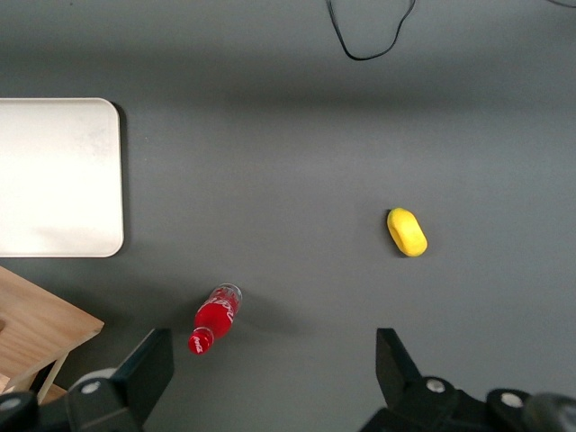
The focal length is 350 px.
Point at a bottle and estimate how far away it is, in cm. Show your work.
Position in the image: (214, 315)
Edges: (200, 308), (228, 329)
Span in the image = sqrt((228 - 200)^2 + (329 - 308)^2) = 35 px
True span: about 5.1 cm
Distance from the camera = focal length * true span / span in the image = 350 * 5.1 / 35 = 51.0 cm
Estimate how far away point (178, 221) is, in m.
0.601
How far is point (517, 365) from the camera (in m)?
0.627
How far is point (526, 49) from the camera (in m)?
0.587
